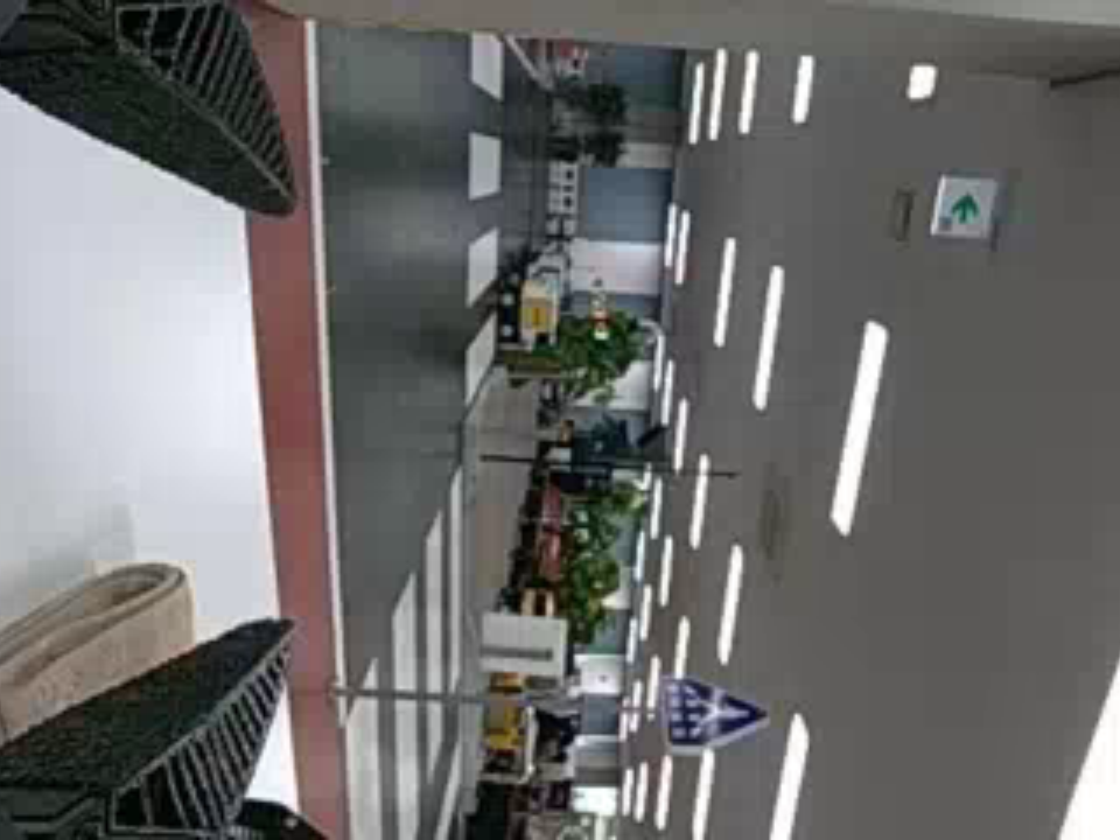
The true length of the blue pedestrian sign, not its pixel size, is 49 centimetres.
